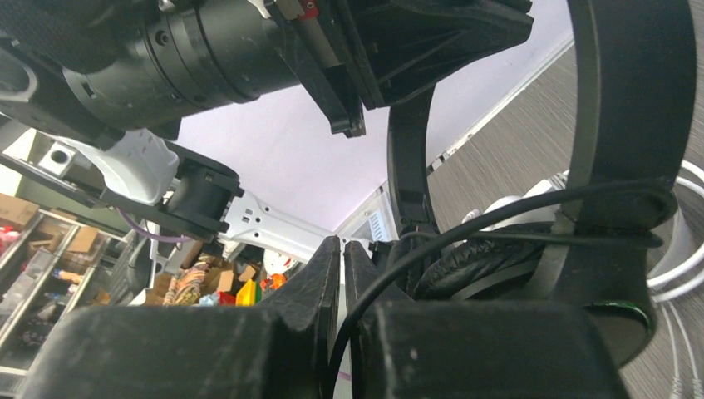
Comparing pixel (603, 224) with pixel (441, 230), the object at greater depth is pixel (441, 230).
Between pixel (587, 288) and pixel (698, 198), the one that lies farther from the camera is pixel (698, 198).
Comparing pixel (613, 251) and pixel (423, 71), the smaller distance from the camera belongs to pixel (613, 251).
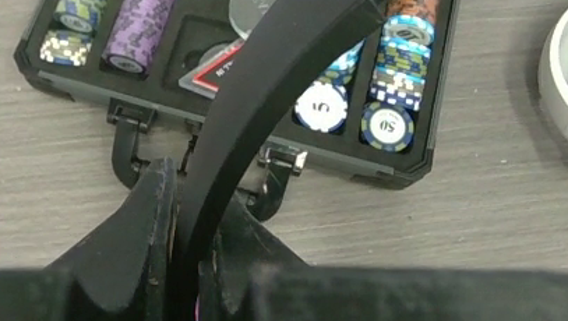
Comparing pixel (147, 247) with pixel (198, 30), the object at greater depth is pixel (198, 30).
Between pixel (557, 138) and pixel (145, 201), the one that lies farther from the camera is pixel (557, 138).
